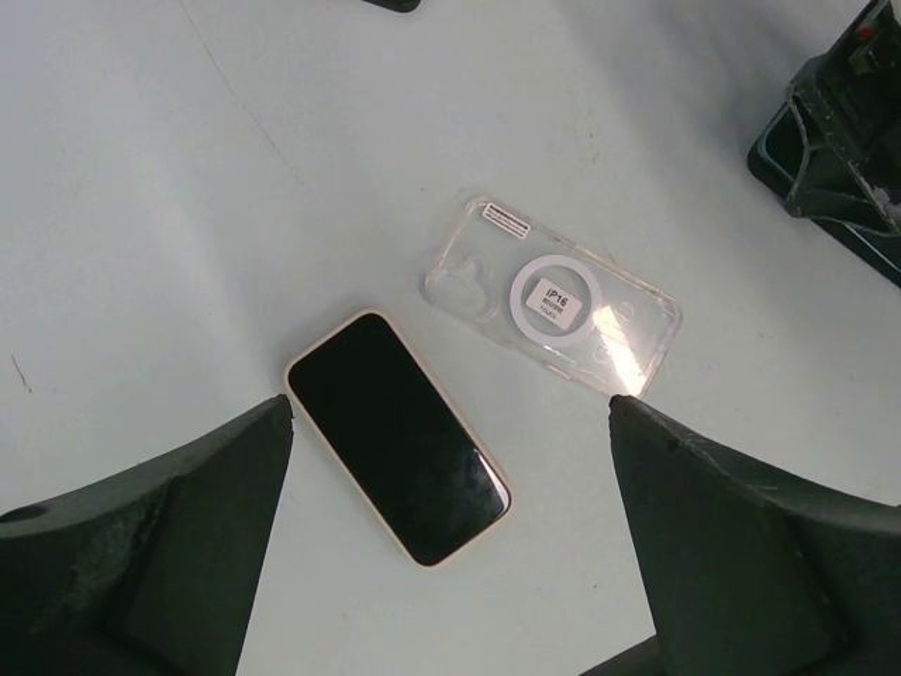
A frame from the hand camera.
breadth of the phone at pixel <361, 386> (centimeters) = 7.3
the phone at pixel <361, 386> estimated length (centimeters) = 14.7
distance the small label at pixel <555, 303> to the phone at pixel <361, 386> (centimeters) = 12.7
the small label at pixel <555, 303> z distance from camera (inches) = 13.2
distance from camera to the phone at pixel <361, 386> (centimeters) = 32.5
